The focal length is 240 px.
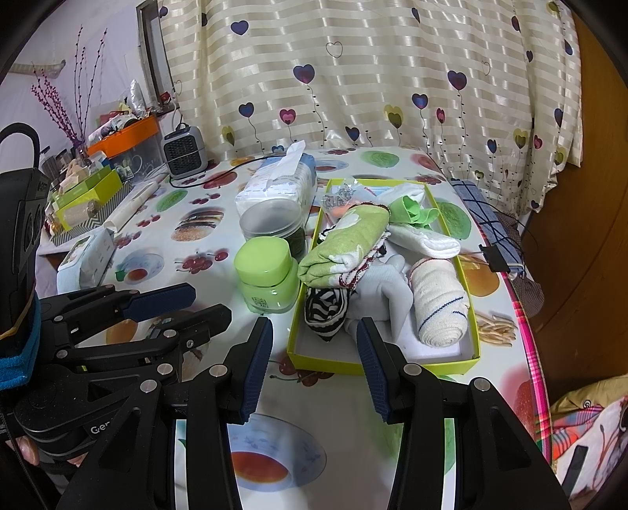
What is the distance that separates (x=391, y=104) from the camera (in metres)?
0.561

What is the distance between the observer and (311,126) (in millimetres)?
645

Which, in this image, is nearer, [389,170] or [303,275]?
[303,275]

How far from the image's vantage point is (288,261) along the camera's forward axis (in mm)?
206

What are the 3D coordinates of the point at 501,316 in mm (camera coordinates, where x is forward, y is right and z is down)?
(190, 196, 56)

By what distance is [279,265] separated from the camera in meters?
0.197

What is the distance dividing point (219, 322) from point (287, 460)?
0.116 m

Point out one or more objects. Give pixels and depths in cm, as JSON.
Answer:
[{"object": "box", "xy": [331, 354], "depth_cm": 18.7}, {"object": "towel", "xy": [345, 243], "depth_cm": 18.9}]

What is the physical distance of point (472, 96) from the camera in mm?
473

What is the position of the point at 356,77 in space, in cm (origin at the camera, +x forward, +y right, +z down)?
(51.0, 12.2, -50.9)

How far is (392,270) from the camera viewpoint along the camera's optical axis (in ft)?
0.634

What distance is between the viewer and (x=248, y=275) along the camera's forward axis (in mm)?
200

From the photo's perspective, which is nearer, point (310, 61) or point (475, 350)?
point (475, 350)

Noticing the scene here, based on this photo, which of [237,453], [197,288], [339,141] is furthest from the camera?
[339,141]

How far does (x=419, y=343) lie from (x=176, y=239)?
0.373 metres

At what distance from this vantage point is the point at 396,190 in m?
0.287

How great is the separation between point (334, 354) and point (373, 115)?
26.43 inches

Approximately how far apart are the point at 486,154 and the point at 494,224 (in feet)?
0.829
